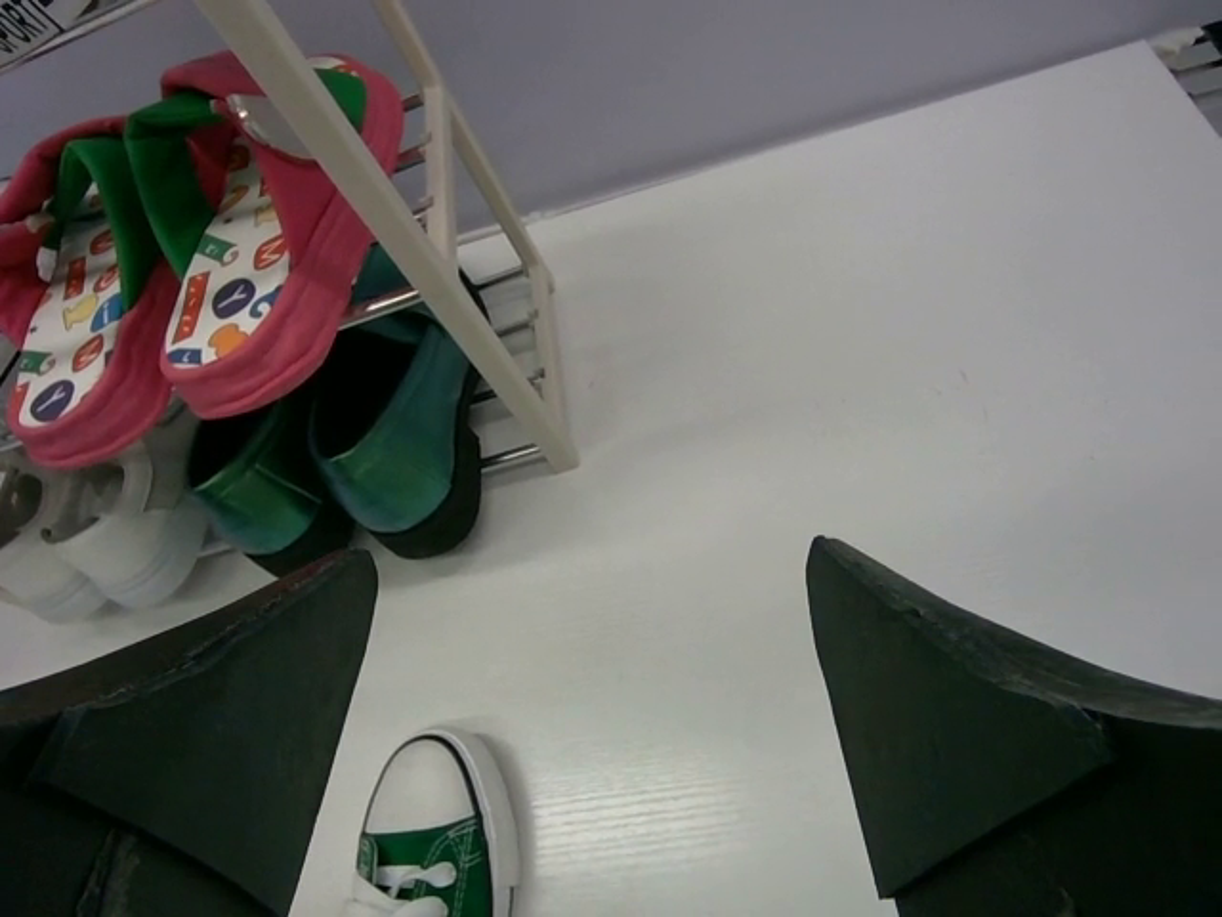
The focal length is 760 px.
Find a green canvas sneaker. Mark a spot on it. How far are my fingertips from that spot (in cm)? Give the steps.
Where the fingertips would meet: pixel (588, 561), depth ≈ 14.9 cm
Green canvas sneaker: pixel (440, 839), depth ≈ 39.3 cm
Forward = object depth - fingertip depth = 39.3 - 14.9 = 24.4 cm
Right of the fingertips ≈ -8.6 cm
Down from the fingertips ≈ 17.8 cm
Distance = √(forward² + right² + down²) = √(24.4² + (-8.6)² + 17.8²) = 31.4 cm
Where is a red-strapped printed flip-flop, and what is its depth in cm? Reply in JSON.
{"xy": [86, 277], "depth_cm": 41.4}
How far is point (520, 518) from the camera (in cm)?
52.6
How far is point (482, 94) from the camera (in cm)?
59.0
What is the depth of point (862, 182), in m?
0.582
